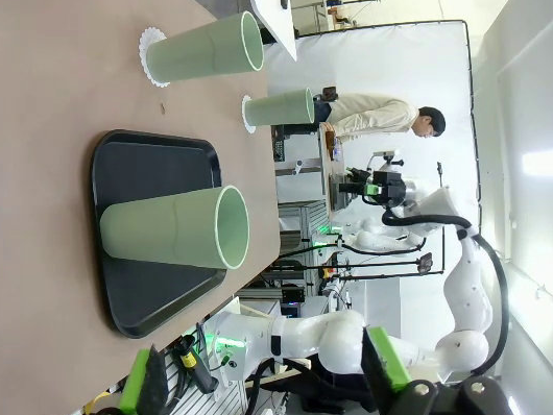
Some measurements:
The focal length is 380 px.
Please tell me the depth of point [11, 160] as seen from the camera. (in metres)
I'd estimate 0.284 metres.
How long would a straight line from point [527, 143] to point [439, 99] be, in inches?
Approximately 38.0 inches.
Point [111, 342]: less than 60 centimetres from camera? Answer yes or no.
yes
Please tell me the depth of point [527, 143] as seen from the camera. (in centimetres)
The camera is 296.0 centimetres from point [527, 143].
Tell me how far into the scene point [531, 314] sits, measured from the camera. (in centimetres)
Roughly 288.1 centimetres.
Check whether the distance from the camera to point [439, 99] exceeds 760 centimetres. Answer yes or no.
no
